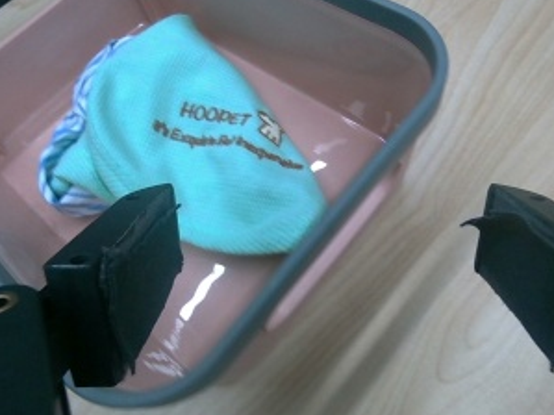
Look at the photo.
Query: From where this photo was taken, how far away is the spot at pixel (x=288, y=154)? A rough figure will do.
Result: About 0.23 metres from the camera.
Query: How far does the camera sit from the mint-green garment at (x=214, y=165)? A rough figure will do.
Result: About 0.23 metres.
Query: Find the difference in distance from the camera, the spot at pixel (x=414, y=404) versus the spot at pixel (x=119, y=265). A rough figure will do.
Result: 0.11 metres behind.
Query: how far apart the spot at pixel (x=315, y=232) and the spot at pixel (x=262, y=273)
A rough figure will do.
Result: About 0.10 metres.
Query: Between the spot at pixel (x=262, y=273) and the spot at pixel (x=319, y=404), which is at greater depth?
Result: The spot at pixel (x=262, y=273).
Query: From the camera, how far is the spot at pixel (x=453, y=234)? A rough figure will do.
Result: It's roughly 0.22 metres from the lens.
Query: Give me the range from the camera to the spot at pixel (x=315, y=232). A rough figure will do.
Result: About 0.14 metres from the camera.
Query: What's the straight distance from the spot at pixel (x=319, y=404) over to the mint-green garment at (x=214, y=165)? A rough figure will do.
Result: Roughly 0.14 metres.
